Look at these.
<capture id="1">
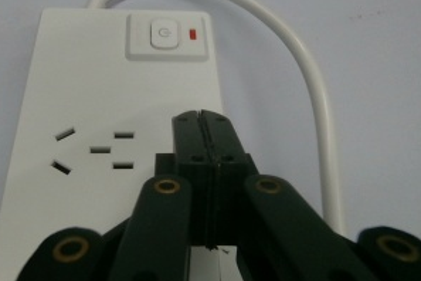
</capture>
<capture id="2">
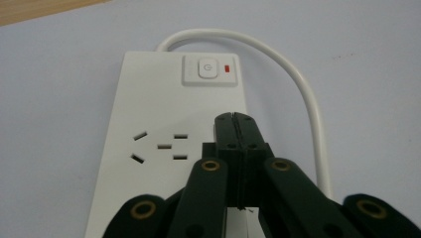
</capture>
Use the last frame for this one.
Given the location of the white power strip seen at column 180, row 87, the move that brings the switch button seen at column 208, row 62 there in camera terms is 1.8 cm left, 1.9 cm down and 1.0 cm back.
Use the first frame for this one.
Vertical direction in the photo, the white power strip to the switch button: up.
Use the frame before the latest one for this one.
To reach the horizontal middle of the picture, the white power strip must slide right.
